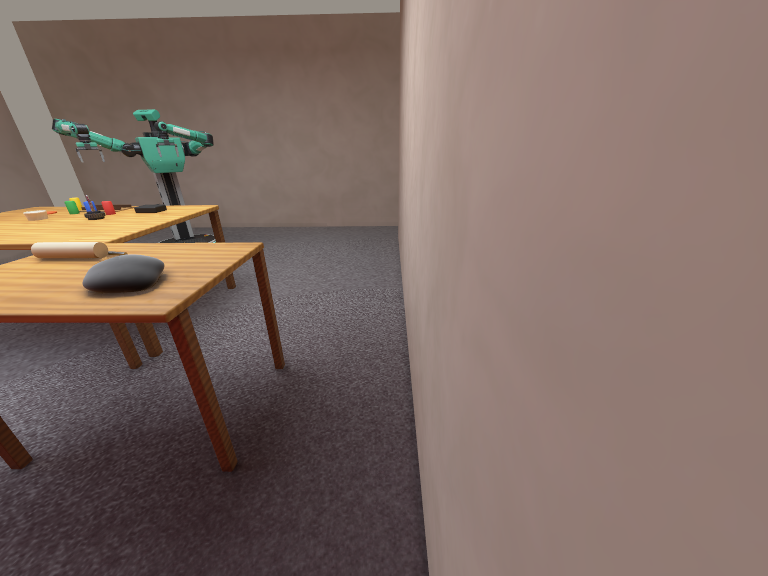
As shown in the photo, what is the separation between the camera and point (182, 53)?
3973 millimetres

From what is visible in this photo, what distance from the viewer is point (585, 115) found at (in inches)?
6.69

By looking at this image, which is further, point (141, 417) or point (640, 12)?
point (141, 417)

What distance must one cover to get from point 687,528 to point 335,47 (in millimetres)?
5054

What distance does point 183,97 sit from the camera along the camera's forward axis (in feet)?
13.73

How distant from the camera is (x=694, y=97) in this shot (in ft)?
0.36

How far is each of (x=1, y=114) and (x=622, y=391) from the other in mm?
5978

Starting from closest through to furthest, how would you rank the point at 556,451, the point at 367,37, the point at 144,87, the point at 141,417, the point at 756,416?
the point at 756,416 → the point at 556,451 → the point at 141,417 → the point at 367,37 → the point at 144,87

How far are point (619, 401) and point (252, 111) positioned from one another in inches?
205.56

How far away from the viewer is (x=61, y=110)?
4.28 m

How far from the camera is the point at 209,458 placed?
1224 millimetres

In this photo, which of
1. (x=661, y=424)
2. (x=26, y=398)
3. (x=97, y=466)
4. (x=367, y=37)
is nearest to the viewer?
(x=661, y=424)

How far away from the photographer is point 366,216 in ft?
15.86

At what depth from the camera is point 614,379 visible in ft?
0.49

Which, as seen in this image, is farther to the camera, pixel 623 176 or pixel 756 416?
pixel 623 176

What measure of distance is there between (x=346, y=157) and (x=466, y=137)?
4.45 m

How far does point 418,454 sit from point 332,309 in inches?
53.75

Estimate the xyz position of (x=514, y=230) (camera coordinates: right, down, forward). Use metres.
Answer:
(0.117, -0.052, 0.268)

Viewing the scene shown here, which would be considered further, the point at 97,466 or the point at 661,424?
the point at 97,466

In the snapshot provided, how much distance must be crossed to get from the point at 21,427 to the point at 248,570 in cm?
136.4

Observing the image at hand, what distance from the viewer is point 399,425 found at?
135.9 centimetres

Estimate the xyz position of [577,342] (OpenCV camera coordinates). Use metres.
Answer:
(0.115, 0.032, 0.178)

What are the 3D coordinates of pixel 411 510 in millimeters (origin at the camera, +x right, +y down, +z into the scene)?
(96, 774, 1039)
